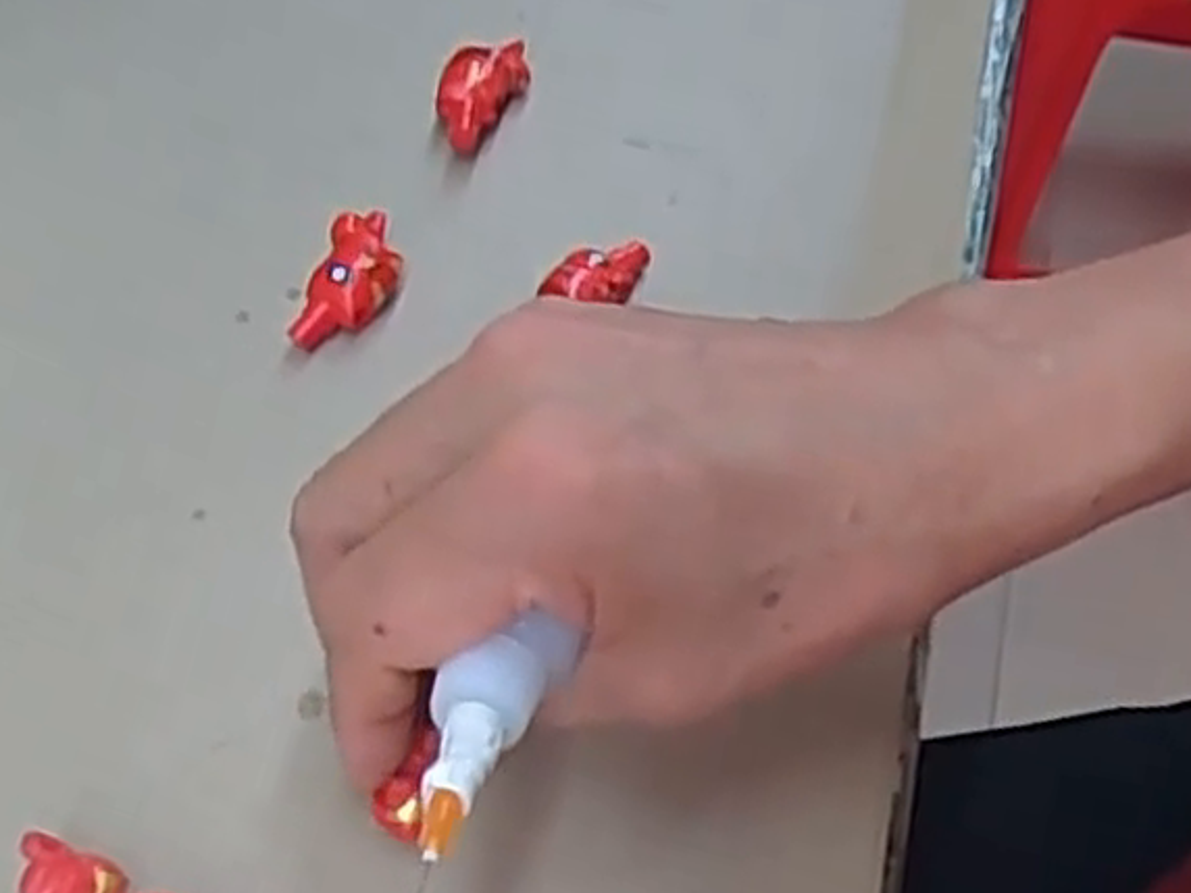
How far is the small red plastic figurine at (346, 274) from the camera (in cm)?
34.1
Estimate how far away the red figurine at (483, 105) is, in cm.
37.4
